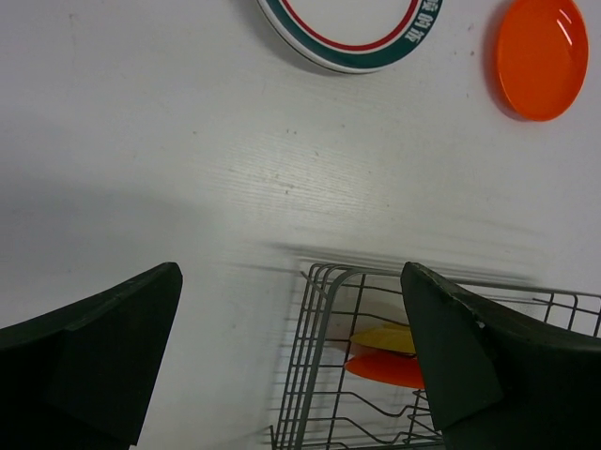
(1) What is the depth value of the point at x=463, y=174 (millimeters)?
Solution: roughly 425mm
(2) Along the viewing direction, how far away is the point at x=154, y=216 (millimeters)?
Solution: roughly 316mm
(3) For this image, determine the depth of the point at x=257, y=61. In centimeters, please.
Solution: roughly 32.8cm
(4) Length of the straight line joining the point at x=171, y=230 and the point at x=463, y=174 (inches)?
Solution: roughly 13.0in
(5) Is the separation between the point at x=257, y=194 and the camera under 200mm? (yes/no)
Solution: no
